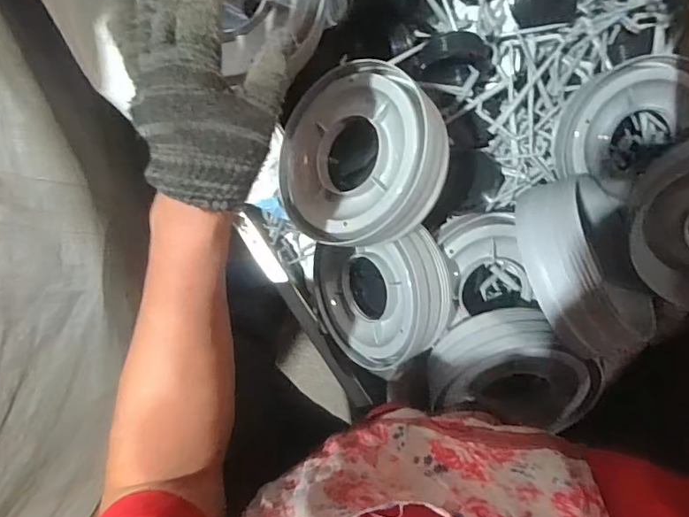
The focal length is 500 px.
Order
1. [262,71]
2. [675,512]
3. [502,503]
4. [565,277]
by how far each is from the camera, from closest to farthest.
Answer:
[675,512]
[502,503]
[262,71]
[565,277]

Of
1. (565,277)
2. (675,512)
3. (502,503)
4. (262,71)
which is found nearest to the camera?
(675,512)

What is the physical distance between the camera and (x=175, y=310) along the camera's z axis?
31.0cm

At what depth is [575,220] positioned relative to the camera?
1.287 ft

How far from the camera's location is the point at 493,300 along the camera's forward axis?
0.56m

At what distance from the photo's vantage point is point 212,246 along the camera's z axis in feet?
0.99

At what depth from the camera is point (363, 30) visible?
49.4 cm

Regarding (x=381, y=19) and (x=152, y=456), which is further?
(x=381, y=19)

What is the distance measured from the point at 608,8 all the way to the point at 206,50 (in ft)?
1.53

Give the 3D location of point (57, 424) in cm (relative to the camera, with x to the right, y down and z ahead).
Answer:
(-33.8, 19.4, 58.1)

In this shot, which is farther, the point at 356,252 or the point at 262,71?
the point at 356,252

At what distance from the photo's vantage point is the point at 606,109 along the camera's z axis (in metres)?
0.49

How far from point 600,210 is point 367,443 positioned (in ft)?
1.11

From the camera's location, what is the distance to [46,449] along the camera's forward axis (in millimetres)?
589

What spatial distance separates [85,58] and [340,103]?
0.749 feet

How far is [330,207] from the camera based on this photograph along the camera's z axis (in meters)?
0.45

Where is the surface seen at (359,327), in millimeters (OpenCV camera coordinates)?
(16, 73, 527)

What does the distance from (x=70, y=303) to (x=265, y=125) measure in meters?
0.36

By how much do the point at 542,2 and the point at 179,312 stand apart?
47.8cm

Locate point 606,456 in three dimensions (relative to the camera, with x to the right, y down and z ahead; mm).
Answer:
(170, 128, 330)

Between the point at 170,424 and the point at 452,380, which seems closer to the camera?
the point at 170,424

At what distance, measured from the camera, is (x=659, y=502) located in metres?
0.24

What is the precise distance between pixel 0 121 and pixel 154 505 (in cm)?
38.1
